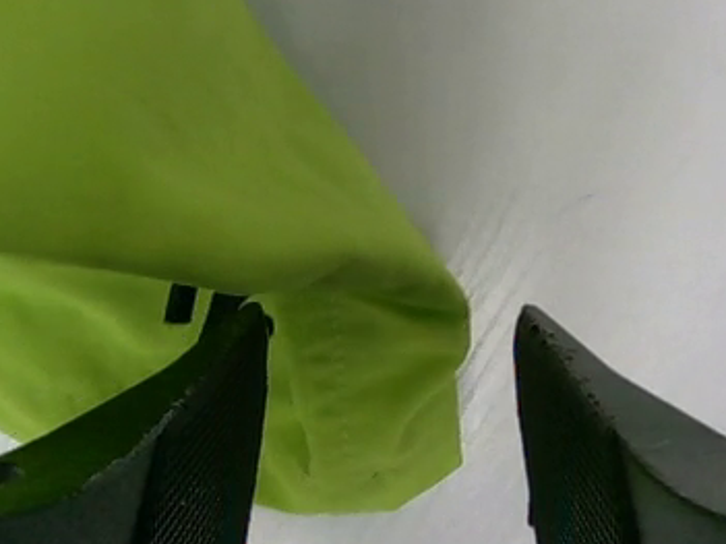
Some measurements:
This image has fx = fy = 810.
Looking through the camera, the spot at (222, 38) is about 17.7 centimetres away.
The distance from the camera to the spot at (346, 290) comes out to 18.6 centimetres.
The estimated depth of the spot at (354, 394) from the camera is 19.4 centimetres.
The estimated distance from the spot at (346, 290) to the spot at (354, 394) is 2.7 centimetres.
The real-world distance between the spot at (505, 501) and the spot at (584, 267) is approximately 6.5 centimetres.
